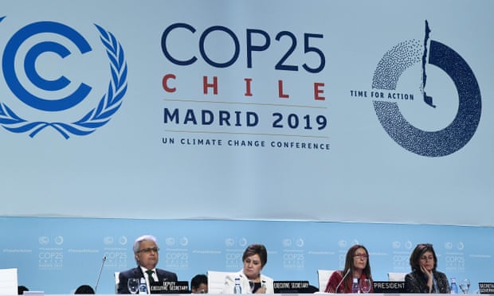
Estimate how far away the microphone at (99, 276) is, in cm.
658.0
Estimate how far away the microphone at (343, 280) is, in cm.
662.9
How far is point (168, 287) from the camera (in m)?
5.39
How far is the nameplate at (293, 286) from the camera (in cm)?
562.9
